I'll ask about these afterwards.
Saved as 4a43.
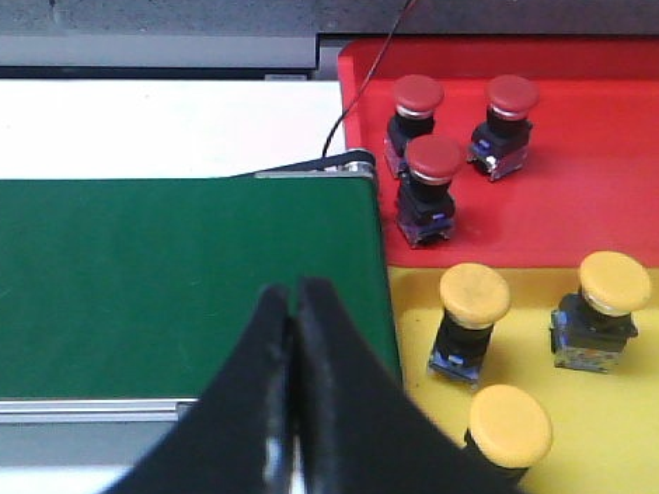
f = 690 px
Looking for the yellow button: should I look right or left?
right
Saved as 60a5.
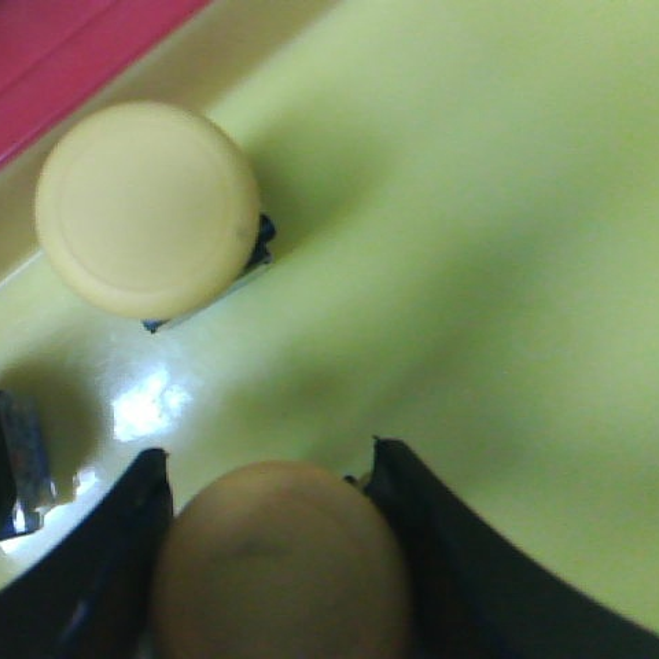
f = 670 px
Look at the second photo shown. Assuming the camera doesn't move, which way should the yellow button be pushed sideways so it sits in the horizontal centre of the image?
right
